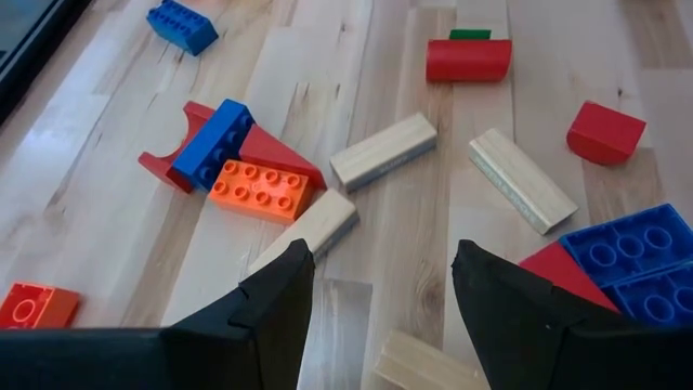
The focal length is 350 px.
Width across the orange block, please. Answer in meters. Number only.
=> 0.034
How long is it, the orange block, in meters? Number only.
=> 0.066
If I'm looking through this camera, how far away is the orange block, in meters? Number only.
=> 0.236
